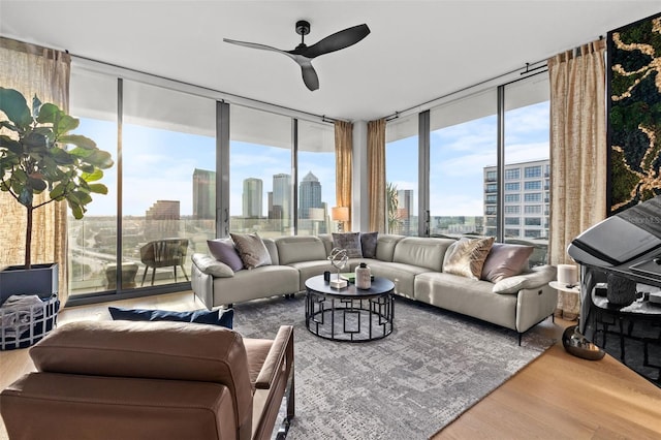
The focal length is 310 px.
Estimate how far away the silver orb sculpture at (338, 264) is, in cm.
295.9
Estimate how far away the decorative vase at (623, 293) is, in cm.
132.9
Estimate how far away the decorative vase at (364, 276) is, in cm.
288.5
